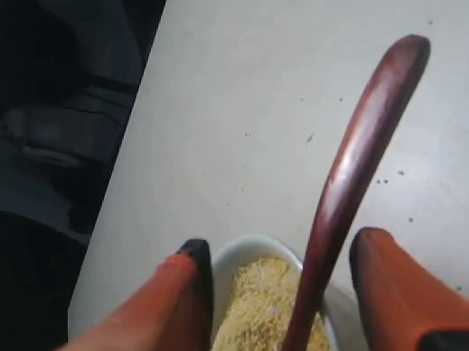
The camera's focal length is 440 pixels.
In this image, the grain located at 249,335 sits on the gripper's left.
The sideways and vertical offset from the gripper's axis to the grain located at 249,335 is 13mm to the left and 56mm down.
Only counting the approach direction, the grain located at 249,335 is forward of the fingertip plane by 38mm.
